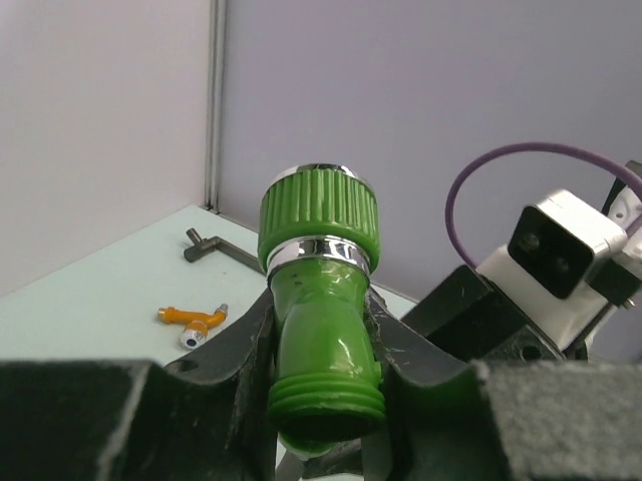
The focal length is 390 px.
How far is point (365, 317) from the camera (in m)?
0.11
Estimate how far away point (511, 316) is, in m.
0.19
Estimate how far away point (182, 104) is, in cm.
83.1
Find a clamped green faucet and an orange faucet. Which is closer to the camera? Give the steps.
Clamped green faucet: pixel (319, 225), depth ~ 10.6 cm
Orange faucet: pixel (193, 322), depth ~ 63.4 cm
Compare the depths: 10.6 < 63.4
Answer: clamped green faucet
